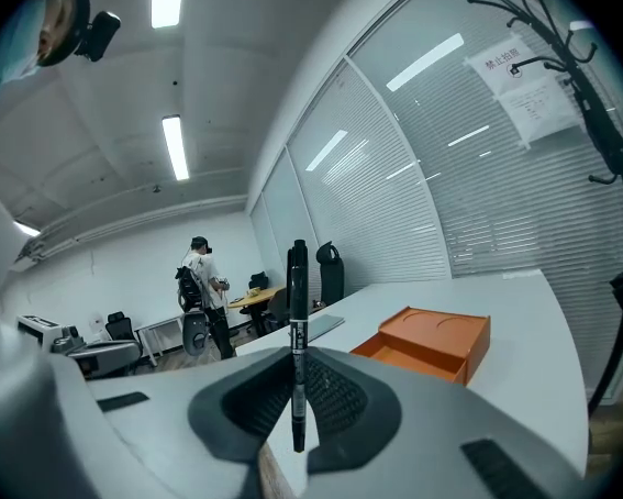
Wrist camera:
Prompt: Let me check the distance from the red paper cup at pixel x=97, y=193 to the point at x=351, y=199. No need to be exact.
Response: not visible

Prompt: What is the true 3D distance from the point at x=280, y=192 to the black pen at pixel x=297, y=341? No need to be exact.
Response: 7 feet

